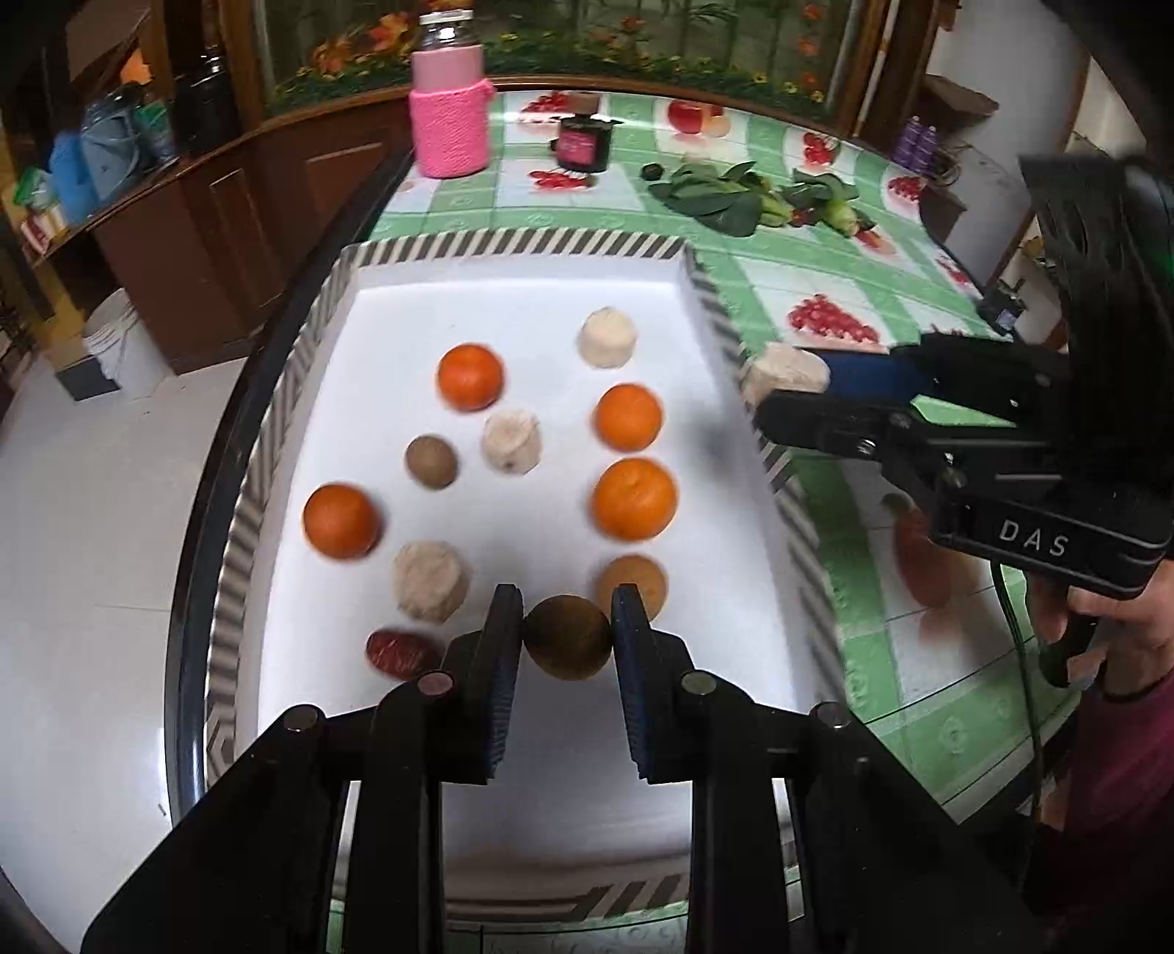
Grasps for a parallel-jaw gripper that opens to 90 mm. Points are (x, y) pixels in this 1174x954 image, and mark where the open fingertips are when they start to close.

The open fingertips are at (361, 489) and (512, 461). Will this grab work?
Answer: No

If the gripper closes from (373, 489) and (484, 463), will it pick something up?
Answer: No

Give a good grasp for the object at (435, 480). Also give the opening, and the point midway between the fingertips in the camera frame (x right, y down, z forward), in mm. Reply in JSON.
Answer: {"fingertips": [[431, 524], [436, 426]], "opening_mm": 50, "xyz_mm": [-57, -4, 191]}

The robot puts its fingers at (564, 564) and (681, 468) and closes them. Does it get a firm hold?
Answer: Yes

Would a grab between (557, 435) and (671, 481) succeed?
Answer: No

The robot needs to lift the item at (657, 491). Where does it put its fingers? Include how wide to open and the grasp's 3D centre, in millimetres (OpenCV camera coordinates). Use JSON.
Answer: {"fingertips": [[569, 488], [690, 539]], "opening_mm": 54, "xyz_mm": [26, 14, 184]}

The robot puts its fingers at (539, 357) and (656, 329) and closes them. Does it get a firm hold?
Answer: Yes

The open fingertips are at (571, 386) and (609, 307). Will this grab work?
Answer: Yes

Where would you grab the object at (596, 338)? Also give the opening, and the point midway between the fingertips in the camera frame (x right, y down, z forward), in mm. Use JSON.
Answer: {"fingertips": [[560, 340], [652, 357]], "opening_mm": 51, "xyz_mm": [22, -72, 237]}

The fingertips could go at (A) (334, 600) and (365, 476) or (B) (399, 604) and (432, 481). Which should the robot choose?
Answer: A

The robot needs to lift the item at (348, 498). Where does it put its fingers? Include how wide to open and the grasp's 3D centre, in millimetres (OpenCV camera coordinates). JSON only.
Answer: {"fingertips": [[305, 575], [395, 495]], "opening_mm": 52, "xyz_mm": [-88, 22, 170]}

